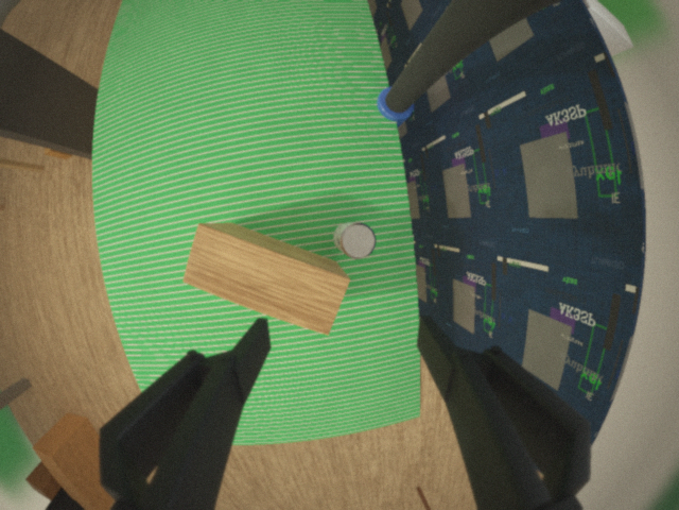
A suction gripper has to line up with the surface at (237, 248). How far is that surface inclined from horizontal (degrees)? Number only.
0
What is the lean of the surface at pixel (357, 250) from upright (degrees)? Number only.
90
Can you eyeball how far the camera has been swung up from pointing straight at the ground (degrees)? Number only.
10
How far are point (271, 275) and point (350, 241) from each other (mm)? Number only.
158
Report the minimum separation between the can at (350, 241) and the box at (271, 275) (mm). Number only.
26
